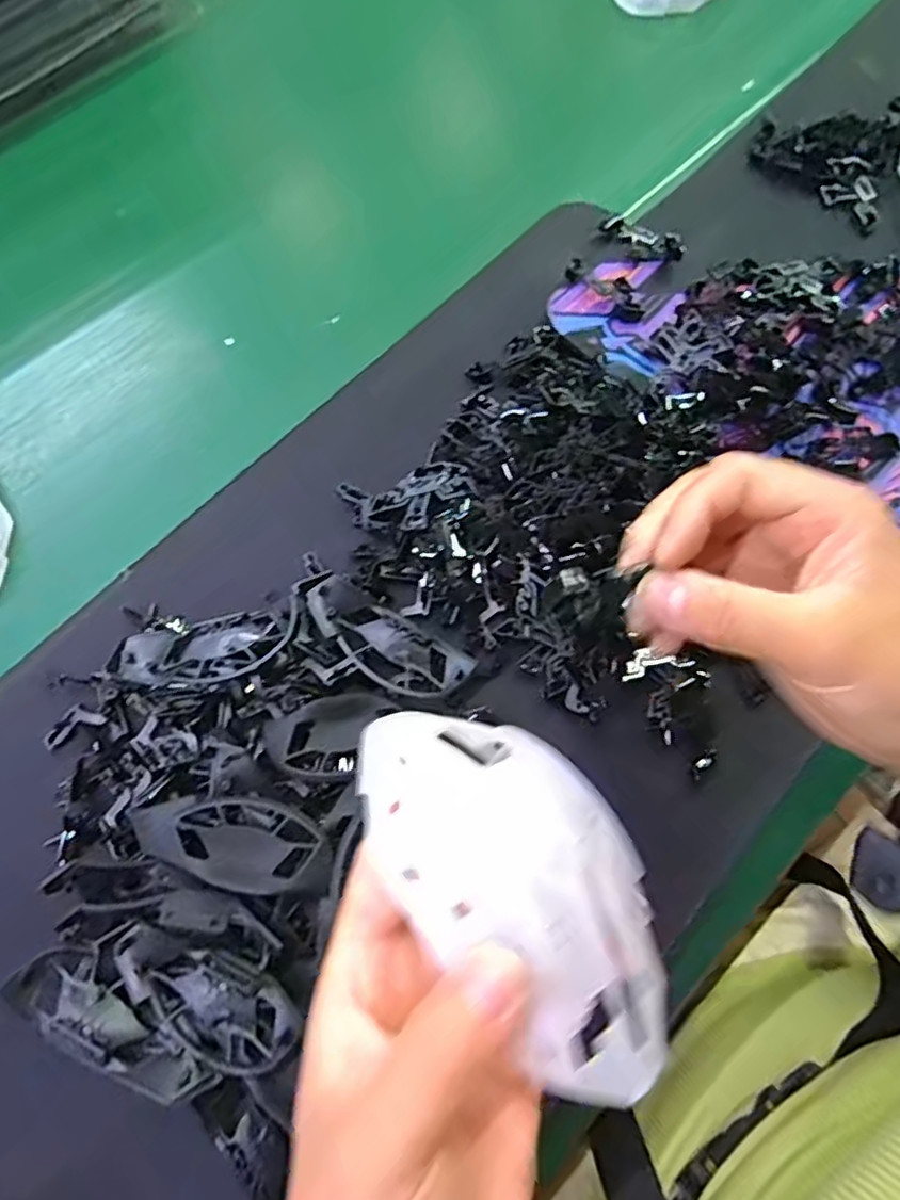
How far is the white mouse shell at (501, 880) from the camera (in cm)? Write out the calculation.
Edges: (371, 723), (658, 1078)
Actual size ≈ 12.6 cm
Apparent size = sqrt((658 - 371)^2 + (1078 - 723)^2) = 457 px
Focal length ≈ 680 px
Distance from the camera = focal length * actual size / apparent size = 680 * 12.6 / 457 = 18.7 cm
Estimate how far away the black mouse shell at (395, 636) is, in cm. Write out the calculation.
Edges: (299, 582), (457, 691)
Actual size ≈ 8.8 cm
Apparent size = sqrt((457 - 299)^2 + (691 - 582)^2) = 192 px
Distance from the camera = focal length * actual size / apparent size = 680 * 8.8 / 192 = 31.2 cm
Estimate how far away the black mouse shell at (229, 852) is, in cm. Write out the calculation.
Edges: (140, 846), (330, 847)
Actual size ≈ 7.9 cm
Apparent size = sqrt((330 - 140)^2 + (847 - 846)^2) = 190 px
Distance from the camera = focal length * actual size / apparent size = 680 * 7.9 / 190 = 28.3 cm
